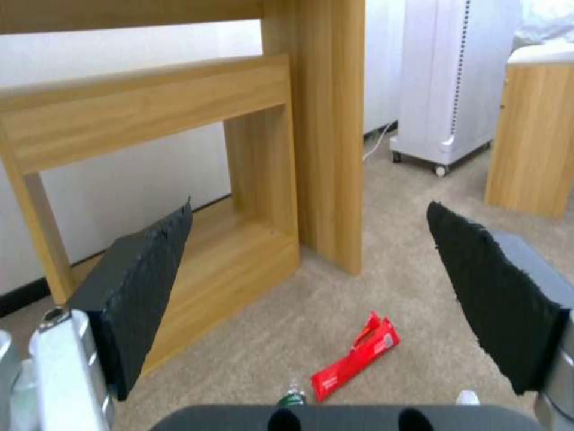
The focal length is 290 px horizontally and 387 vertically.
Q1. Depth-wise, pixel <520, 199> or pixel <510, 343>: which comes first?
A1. pixel <510, 343>

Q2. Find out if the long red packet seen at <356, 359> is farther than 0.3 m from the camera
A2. yes

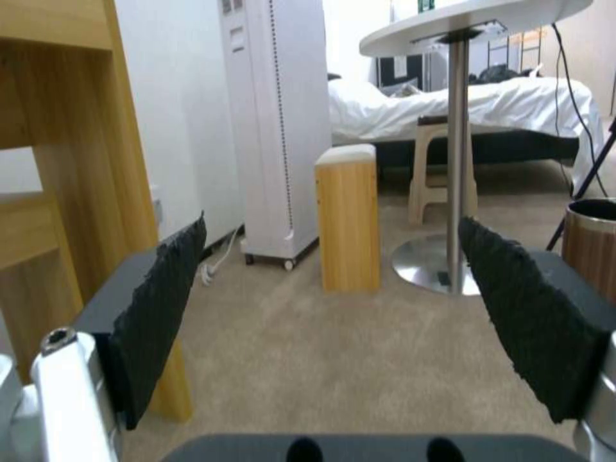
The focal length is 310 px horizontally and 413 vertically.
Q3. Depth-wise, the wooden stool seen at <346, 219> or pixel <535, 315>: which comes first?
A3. pixel <535, 315>

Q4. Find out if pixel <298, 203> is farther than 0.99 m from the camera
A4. yes

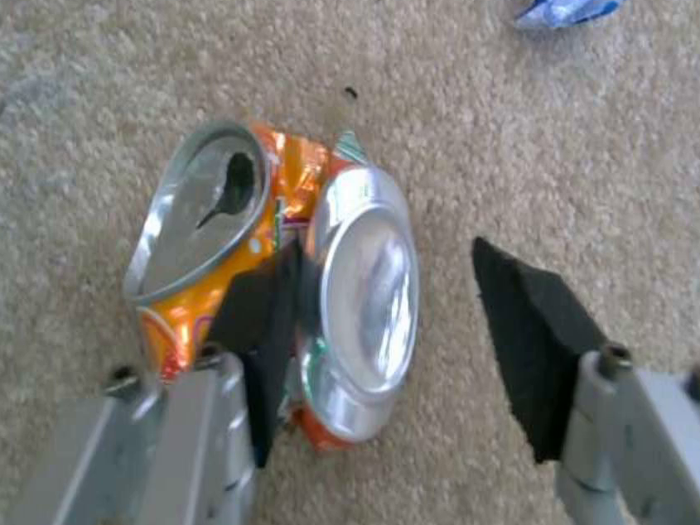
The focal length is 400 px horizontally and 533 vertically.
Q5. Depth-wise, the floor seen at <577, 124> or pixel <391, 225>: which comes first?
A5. pixel <391, 225>

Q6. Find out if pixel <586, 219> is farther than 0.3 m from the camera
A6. no

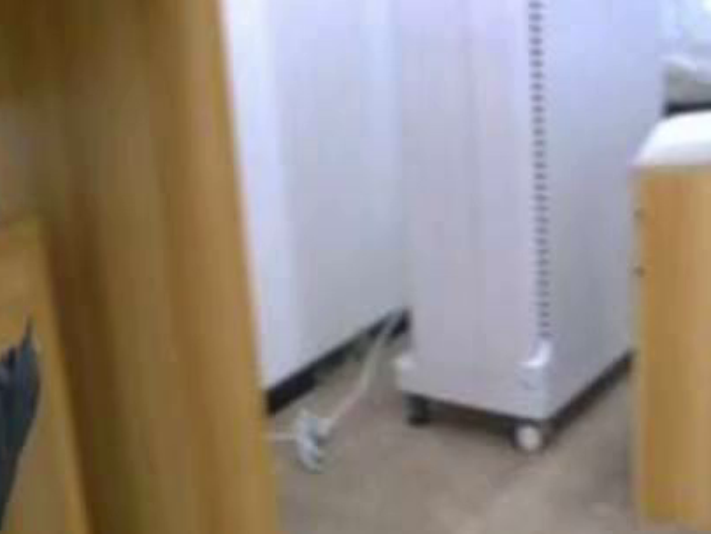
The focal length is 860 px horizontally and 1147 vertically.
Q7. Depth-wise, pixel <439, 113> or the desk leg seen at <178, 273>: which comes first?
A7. the desk leg seen at <178, 273>

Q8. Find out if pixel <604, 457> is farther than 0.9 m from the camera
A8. yes

